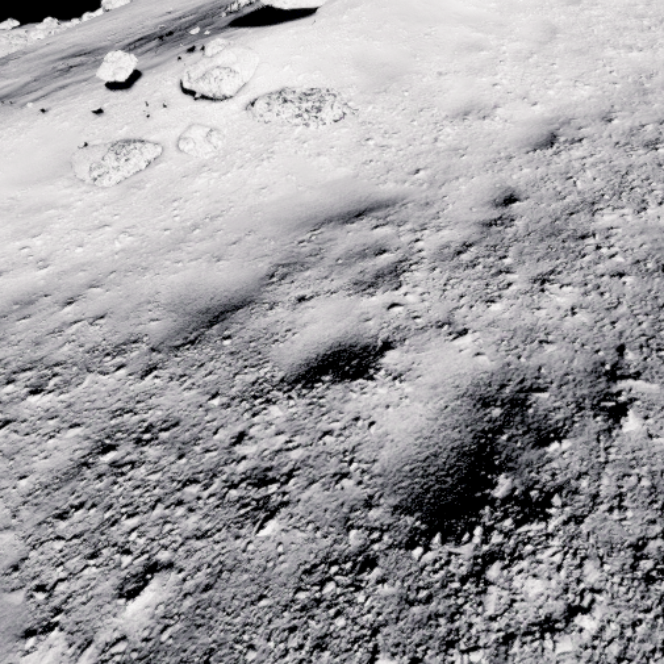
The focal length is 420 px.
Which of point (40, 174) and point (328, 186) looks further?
point (40, 174)

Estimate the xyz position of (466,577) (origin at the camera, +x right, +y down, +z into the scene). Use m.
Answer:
(0.53, 0.96, 1.62)

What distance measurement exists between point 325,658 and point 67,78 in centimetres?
1027

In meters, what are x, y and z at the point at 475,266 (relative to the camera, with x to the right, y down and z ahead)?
(1.08, -0.49, 3.07)

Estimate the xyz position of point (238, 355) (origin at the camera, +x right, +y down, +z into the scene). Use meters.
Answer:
(-0.61, 0.16, 2.86)

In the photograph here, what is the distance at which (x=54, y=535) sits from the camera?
2171 mm

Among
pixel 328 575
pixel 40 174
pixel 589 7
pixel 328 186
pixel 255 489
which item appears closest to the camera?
pixel 328 575

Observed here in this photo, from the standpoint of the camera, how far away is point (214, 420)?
2.50 meters

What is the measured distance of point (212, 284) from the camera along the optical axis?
3557mm

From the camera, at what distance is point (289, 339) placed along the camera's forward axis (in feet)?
9.43

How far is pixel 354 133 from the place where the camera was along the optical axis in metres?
4.97

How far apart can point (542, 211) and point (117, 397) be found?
352cm

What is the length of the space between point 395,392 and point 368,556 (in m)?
0.88

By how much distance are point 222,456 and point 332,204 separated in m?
2.80

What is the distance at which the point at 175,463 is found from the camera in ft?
7.65

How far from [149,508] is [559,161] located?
14.7 feet

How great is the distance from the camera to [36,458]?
256cm

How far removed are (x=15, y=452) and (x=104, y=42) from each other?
10.7 m

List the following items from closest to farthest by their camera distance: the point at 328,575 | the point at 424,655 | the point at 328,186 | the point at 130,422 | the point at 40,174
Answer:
1. the point at 424,655
2. the point at 328,575
3. the point at 130,422
4. the point at 328,186
5. the point at 40,174

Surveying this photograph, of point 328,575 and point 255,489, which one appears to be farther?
point 255,489

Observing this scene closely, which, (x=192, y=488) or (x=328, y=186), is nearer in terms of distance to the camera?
(x=192, y=488)

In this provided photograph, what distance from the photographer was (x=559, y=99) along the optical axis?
16.6 ft

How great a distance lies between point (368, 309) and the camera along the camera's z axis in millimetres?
2945
